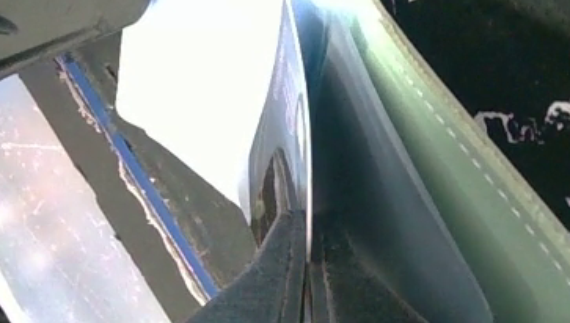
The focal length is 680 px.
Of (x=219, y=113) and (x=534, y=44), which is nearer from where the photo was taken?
(x=534, y=44)

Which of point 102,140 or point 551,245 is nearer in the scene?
point 551,245

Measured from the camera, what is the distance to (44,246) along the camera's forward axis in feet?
1.413

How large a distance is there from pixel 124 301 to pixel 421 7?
10.65 inches

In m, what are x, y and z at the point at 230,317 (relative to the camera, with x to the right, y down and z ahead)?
(-0.007, 0.019, 0.086)

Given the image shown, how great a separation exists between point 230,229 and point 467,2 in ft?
0.446

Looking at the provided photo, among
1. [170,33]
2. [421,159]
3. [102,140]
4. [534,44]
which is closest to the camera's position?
[534,44]

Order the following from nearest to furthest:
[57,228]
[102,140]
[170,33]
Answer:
[170,33] → [102,140] → [57,228]

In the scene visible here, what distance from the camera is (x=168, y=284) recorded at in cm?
28.8

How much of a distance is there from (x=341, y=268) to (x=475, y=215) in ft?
0.108

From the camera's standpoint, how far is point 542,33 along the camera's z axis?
10.5 cm

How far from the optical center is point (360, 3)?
0.412ft

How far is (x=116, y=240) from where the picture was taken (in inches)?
12.31

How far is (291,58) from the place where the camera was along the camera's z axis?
0.145m

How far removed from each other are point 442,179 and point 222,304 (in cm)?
5.4

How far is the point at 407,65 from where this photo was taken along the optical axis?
0.123 metres

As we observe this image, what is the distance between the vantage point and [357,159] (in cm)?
14.0

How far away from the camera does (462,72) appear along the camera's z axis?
0.122 metres

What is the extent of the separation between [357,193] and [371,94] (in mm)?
23

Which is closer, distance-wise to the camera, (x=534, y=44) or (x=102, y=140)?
(x=534, y=44)

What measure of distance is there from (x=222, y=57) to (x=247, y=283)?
8.8 cm

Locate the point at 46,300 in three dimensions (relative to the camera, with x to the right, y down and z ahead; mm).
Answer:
(-173, 101, 508)

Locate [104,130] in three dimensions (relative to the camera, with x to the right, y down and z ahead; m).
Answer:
(-0.068, -0.012, 0.261)
